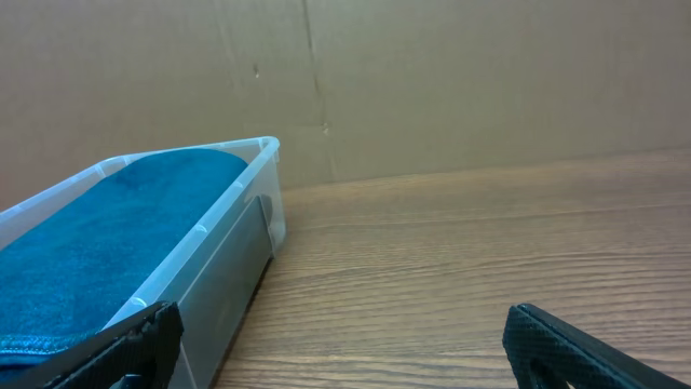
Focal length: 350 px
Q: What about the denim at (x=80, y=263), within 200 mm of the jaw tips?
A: nope
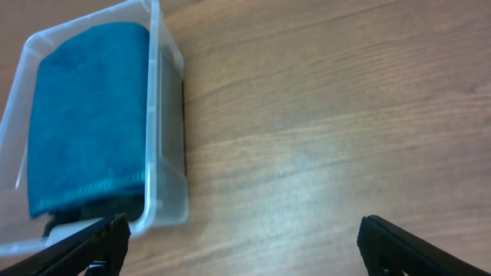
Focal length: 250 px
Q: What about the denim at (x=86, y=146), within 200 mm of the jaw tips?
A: nope
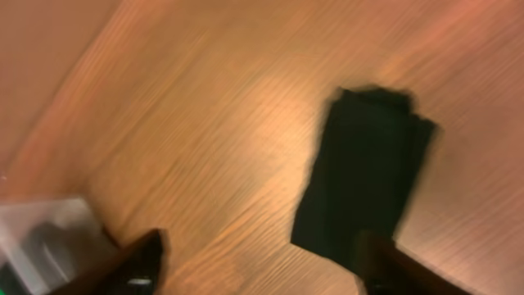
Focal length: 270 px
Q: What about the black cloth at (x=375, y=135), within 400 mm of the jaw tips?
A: yep
